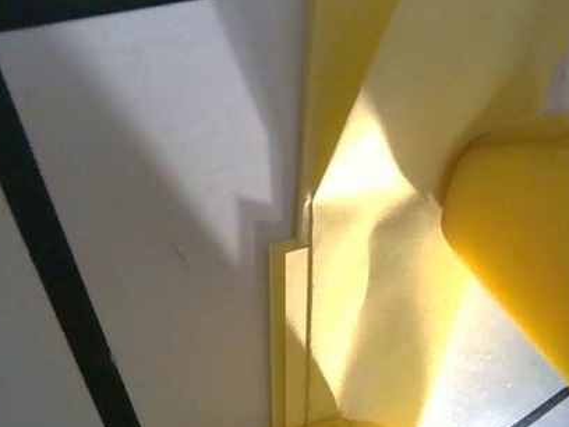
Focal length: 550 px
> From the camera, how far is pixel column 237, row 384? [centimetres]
7.9cm
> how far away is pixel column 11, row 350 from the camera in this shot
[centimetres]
6.3cm
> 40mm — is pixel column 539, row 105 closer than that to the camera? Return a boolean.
False
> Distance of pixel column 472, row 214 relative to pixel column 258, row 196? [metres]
0.032m
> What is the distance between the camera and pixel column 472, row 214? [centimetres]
8.1cm
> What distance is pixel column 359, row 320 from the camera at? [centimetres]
8.5cm
